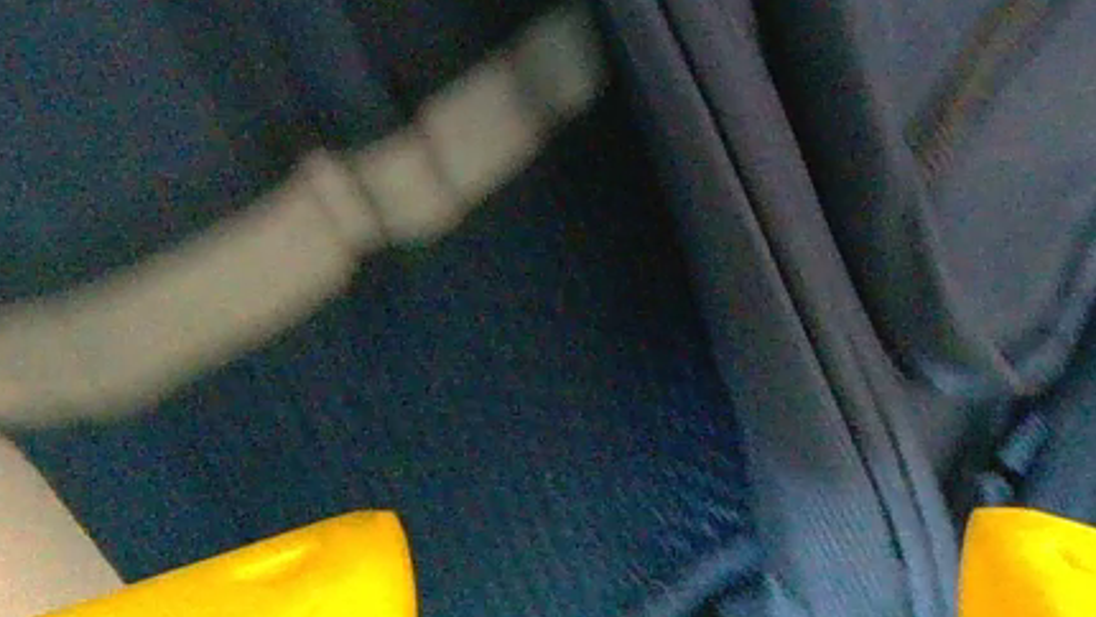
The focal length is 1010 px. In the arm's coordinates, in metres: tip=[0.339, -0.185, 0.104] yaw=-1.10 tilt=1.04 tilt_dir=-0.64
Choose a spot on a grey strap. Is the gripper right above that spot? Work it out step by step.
Grey strap: at (289, 230)
Going straight down, the gripper lands at: (351, 471)
Offset right in the image ≈ -0.005 m
Offset up in the image ≈ 0.030 m
Image right, in the arm's axes = (cos(yaw), sin(yaw)) = (cos(-1.10), sin(-1.10)) = (0.454, -0.891)
Image up, in the arm's axes = (-sin(yaw), cos(yaw)) = (0.891, 0.454)
Move = offset right · image right + offset up · image up = -0.005 · (0.454, -0.891) + 0.030 · (0.891, 0.454) = (0.024, 0.018) m
Goal = tip + move = (0.339, -0.185) + (0.024, 0.018) = (0.363, -0.167) m
Distance to move = √(0.024² + 0.018²) = 0.030 m
Lined up (within 0.02 m)? 0.030 ≥ 0.02, so no
